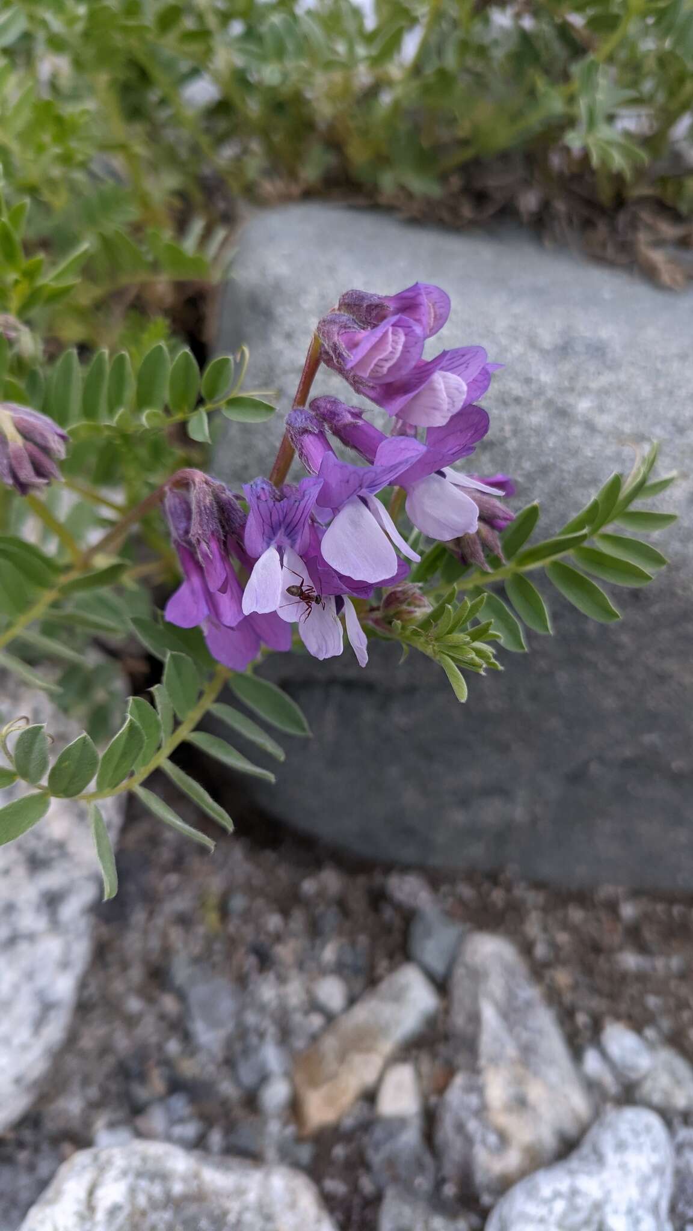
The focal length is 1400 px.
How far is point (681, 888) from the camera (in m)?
0.37
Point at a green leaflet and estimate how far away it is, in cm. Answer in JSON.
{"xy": [104, 852], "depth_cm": 23.9}
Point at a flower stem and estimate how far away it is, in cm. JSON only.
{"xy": [298, 401], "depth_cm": 23.8}
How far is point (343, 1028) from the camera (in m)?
0.34
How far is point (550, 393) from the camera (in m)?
0.30
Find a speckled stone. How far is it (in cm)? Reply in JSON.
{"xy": [505, 1075], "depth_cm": 32.2}
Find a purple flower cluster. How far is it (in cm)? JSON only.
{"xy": [339, 497], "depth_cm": 22.0}
